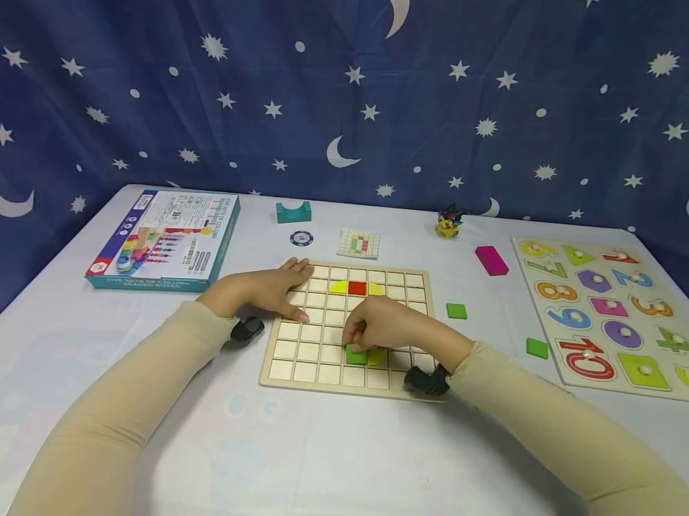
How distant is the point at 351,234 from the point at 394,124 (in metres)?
0.210

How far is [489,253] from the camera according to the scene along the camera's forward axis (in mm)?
594

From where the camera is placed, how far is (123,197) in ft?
2.040

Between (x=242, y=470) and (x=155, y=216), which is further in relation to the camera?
(x=155, y=216)

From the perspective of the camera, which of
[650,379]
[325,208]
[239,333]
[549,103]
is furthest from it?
[325,208]

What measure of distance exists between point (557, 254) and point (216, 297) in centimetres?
57.1

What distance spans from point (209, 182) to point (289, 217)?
0.176 metres

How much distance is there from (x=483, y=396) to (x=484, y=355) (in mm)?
40

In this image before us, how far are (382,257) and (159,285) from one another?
33.9 centimetres

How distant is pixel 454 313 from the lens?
0.505 meters

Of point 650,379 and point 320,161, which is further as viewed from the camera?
point 320,161

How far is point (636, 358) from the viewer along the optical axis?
1.559 ft

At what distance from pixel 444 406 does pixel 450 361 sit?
106mm

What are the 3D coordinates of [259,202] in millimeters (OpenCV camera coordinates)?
(-165, -118, 655)

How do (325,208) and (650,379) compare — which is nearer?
(650,379)

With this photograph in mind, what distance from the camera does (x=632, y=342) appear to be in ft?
1.619

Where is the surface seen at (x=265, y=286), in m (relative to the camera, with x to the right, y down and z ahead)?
(-0.098, 0.040, 0.422)

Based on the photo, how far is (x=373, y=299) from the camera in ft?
1.313

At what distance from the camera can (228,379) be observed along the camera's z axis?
401 mm

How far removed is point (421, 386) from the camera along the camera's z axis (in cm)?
37.7

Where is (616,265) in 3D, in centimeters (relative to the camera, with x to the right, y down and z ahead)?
(46.5, 1.5, 60.9)

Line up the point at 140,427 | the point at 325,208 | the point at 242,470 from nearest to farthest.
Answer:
the point at 140,427, the point at 242,470, the point at 325,208

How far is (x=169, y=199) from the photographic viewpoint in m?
0.580
